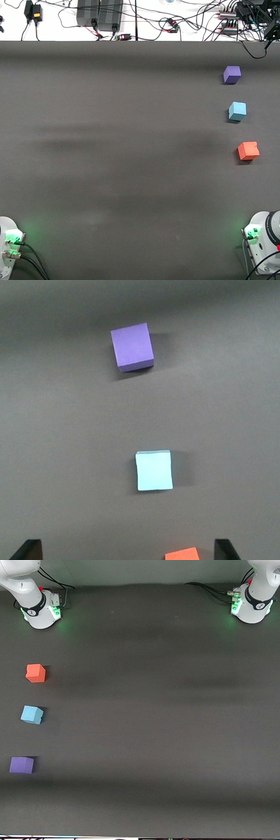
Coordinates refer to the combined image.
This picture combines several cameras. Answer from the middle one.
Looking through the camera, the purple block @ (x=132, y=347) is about 19 inches away.
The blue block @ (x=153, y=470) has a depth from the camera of 20 inches.
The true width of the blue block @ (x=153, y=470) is 2 inches.
